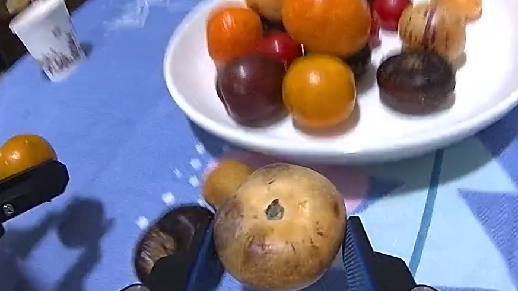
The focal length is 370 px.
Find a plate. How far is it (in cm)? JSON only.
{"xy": [505, 46], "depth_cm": 20.2}
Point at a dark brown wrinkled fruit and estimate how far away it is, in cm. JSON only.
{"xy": [172, 233], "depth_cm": 15.7}
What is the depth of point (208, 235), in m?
0.108
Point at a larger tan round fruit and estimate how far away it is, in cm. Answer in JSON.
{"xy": [280, 228], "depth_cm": 10.6}
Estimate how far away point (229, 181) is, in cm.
17.0
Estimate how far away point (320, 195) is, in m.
0.113
